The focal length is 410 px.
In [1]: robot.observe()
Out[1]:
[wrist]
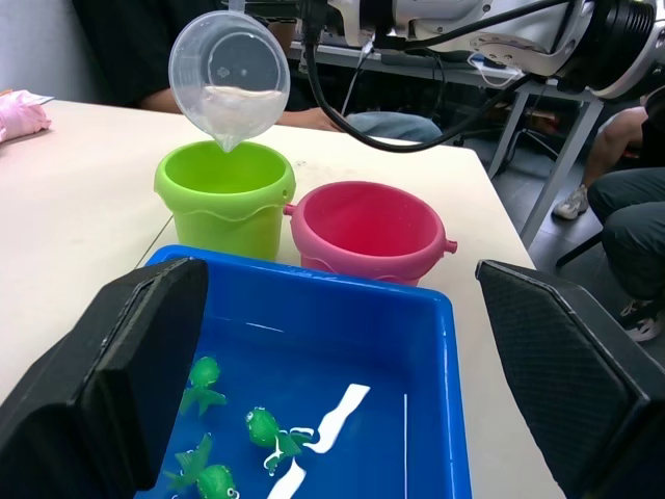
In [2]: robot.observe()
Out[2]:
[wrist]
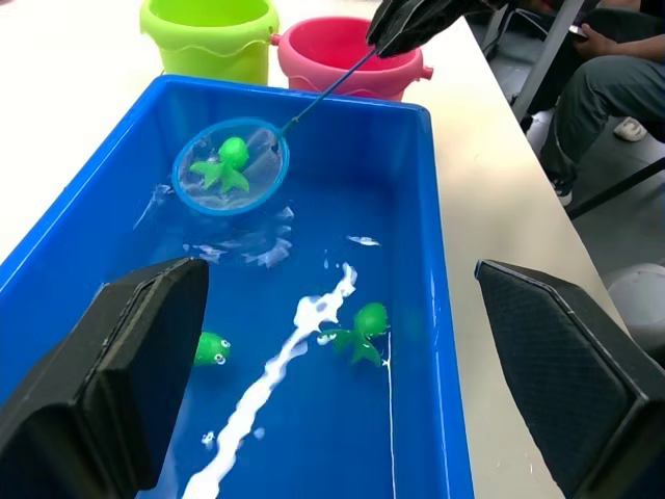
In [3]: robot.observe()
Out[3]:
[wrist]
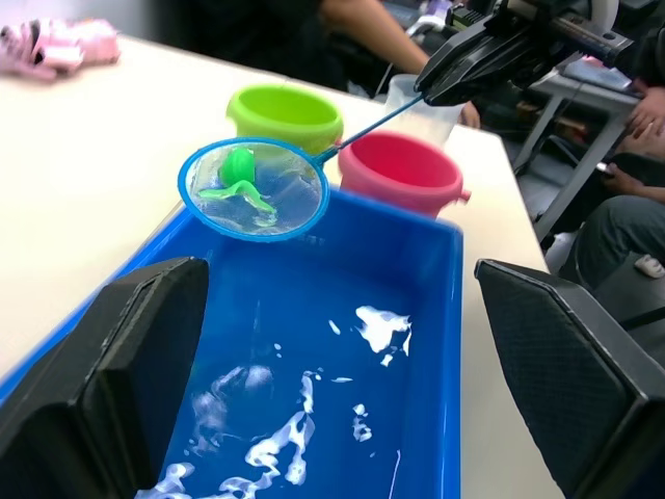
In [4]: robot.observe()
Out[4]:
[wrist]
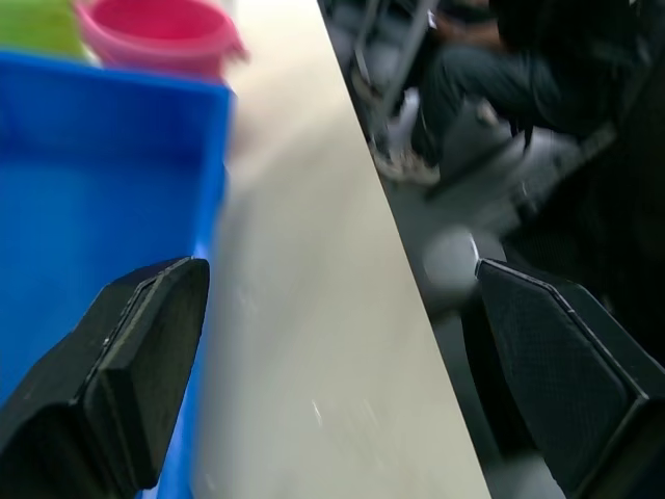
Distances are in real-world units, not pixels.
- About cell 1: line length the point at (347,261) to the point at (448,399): 9.9 centimeters
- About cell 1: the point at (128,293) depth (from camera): 6.8 centimeters
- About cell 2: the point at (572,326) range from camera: 6.6 centimeters
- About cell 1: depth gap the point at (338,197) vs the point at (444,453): 15.2 centimeters
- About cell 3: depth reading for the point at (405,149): 38.2 centimeters
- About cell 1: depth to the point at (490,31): 24.5 centimeters
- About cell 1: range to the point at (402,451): 22.6 centimeters
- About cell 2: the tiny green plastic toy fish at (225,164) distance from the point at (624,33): 122.7 centimeters
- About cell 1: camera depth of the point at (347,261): 25.1 centimeters
